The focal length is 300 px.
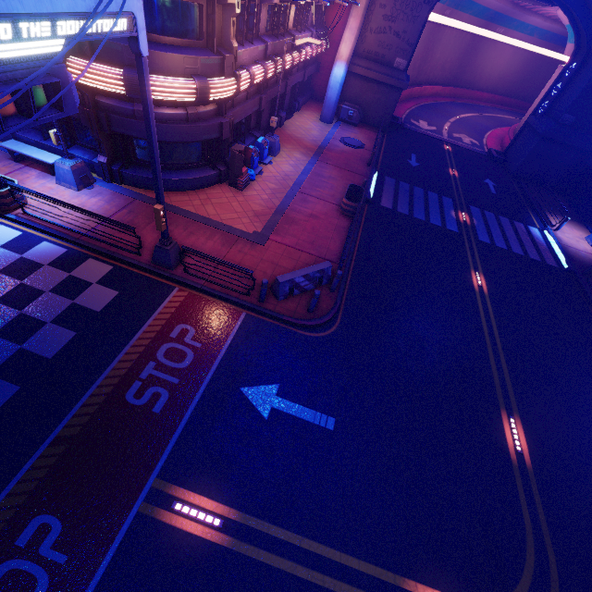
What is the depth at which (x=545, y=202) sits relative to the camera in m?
24.4

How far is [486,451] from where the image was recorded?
9.05m

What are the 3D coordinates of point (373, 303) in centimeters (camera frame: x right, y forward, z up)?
(321, 1230, -33)

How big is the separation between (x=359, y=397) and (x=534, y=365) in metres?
8.02

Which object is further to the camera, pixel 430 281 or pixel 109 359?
pixel 430 281

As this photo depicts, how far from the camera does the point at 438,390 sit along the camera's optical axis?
1016 cm

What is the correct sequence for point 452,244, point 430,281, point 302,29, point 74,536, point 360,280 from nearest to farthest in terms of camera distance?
point 74,536, point 360,280, point 430,281, point 452,244, point 302,29

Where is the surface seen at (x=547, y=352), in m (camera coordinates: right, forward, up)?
(10.69, 12.59, -2.42)

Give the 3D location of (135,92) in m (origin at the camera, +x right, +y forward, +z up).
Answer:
(-5.68, 10.48, 7.19)

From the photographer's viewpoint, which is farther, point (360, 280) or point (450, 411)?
point (360, 280)

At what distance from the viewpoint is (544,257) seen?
18.3 meters

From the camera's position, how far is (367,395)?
31.0ft

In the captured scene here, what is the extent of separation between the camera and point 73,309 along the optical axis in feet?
30.4

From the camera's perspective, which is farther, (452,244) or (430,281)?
(452,244)

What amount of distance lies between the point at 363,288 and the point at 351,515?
321 inches

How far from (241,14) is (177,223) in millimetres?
9489

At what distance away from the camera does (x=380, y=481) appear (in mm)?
7867

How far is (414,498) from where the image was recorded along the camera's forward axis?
25.5 ft

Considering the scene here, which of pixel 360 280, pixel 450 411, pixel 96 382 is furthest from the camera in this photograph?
pixel 360 280

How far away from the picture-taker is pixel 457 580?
682 centimetres

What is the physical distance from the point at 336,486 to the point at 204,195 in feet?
43.4

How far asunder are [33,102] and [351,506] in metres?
10.3

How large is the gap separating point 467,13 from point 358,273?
46.6 metres
